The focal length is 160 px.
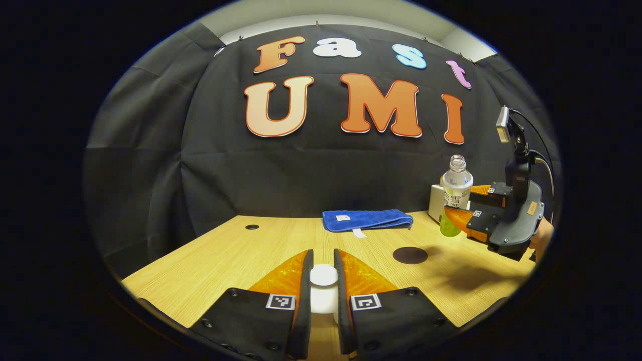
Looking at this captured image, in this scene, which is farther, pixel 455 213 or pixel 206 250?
pixel 206 250

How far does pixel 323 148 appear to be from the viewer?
0.658 metres

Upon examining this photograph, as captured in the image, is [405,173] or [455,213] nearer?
[455,213]

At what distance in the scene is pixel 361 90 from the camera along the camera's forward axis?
0.584 meters

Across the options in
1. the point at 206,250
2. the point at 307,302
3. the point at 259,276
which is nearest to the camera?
the point at 307,302

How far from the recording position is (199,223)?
647 millimetres

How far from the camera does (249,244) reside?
439 mm

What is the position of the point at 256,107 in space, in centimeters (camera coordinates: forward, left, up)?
(62.1, 30.3, 40.6)

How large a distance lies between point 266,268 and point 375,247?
0.316 meters

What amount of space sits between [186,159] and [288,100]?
58.6 cm

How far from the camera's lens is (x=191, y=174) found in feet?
1.949

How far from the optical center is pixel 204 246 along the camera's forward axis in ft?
1.183

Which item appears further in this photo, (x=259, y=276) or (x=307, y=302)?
(x=259, y=276)

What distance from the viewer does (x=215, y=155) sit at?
635 mm

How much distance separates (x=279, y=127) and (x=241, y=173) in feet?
0.974

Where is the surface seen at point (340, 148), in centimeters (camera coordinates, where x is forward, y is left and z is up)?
(65.4, -8.2, 17.1)

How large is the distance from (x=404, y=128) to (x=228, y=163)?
0.824 m

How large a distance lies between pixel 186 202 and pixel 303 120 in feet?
2.418

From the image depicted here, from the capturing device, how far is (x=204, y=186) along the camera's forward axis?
638mm

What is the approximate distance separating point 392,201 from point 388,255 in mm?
377

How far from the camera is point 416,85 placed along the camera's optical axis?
0.541 m

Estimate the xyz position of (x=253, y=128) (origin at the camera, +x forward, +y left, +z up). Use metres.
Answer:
(0.644, 0.311, 0.287)

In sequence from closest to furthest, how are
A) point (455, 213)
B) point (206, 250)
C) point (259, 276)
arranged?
1. point (455, 213)
2. point (259, 276)
3. point (206, 250)
